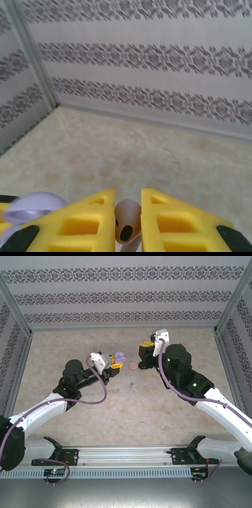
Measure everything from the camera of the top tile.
Question: I'd like to know the vertical offset, gripper frame, from my fingers' line to the case near (29, 211). Measure in m.
Answer: 0.053 meters down

Question: What is the depth gap between the gripper fingertips and the case near (29, 211), along the approach direction only? Measure in m.
Answer: about 0.041 meters

Question: Robot, how far are your fingertips from the small stemmed earbud near (127, 220)? Measure in m.
Answer: about 0.012 meters

